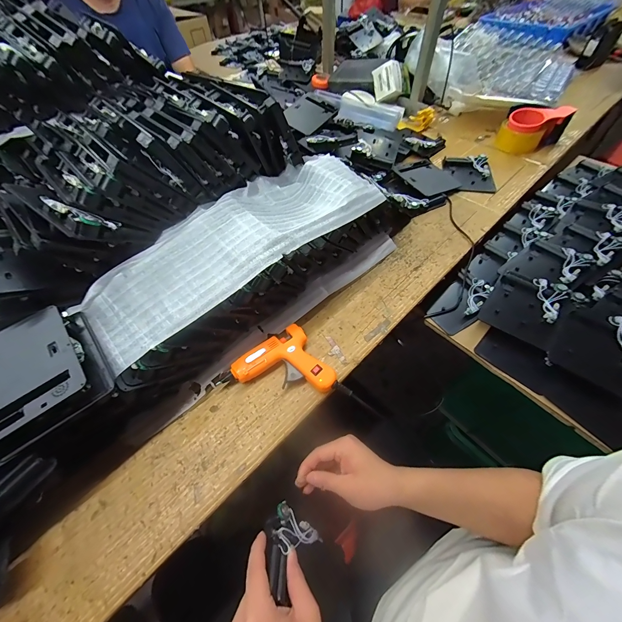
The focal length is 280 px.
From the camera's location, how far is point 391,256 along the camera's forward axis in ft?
1.81

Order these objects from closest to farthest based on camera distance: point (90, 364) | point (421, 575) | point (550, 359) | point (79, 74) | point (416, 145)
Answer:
1. point (90, 364)
2. point (421, 575)
3. point (550, 359)
4. point (79, 74)
5. point (416, 145)

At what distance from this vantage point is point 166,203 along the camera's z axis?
403mm

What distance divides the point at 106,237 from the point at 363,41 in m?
1.44

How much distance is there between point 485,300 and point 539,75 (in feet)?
3.21

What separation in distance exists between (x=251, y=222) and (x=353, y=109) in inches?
27.47

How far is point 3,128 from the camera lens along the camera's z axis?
18.95 inches

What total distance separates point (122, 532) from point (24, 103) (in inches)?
26.68

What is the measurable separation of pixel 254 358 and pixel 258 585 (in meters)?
0.24

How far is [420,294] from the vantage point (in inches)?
19.61

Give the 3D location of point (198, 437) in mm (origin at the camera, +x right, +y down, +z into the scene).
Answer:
(-150, 168, 376)

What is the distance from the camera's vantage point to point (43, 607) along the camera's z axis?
11.33 inches

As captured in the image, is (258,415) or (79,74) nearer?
(258,415)

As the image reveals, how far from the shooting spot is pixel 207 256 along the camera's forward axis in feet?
1.19

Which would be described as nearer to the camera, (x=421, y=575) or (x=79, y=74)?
(x=421, y=575)

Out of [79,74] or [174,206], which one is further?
[79,74]

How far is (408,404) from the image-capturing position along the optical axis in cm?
114.4

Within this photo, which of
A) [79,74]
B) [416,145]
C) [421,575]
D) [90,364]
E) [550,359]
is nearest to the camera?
[90,364]

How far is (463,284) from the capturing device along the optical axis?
21.94 inches

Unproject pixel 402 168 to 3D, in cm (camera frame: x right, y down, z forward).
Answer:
(22.8, -35.3, 70.3)

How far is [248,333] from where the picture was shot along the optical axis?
43.2 cm

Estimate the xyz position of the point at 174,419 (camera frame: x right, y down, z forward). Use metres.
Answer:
(-0.188, 0.149, 0.390)

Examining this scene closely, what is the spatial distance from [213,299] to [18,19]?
0.61 metres
